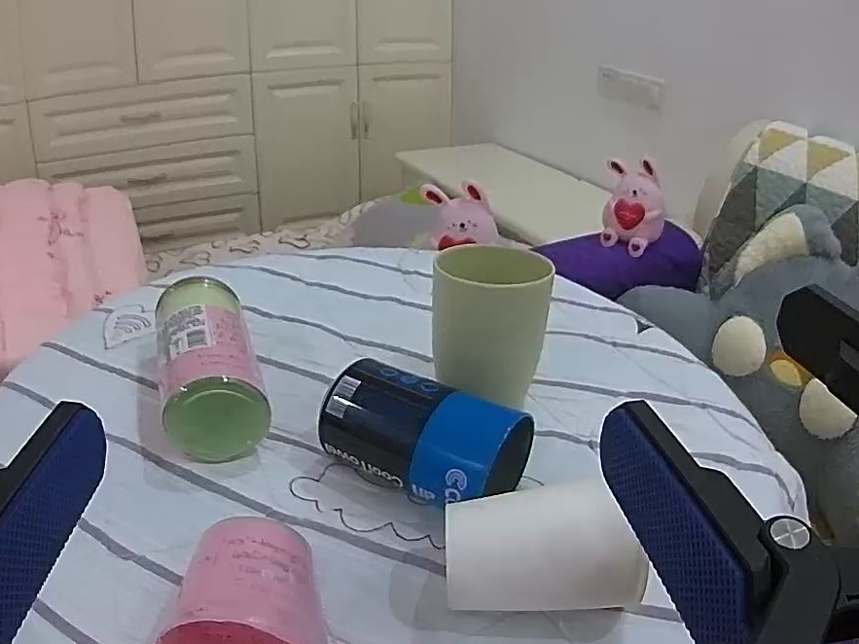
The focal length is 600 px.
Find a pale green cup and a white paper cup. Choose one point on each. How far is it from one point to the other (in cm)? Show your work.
Pale green cup: at (488, 293), depth ≈ 33.9 cm
White paper cup: at (554, 548), depth ≈ 21.7 cm
Offset in the image plane ≈ 9.8 cm
Depth offset = 33.9 - 21.7 = 12.2 cm
Straight-line distance = sqrt(offset in the image plane^2 + depth offset^2) = sqrt(9.8^2 + 12.2^2) = 15.6 cm
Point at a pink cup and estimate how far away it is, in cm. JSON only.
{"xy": [245, 631], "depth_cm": 18.8}
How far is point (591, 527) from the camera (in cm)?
21.5
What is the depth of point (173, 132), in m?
2.02
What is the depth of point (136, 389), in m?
0.41
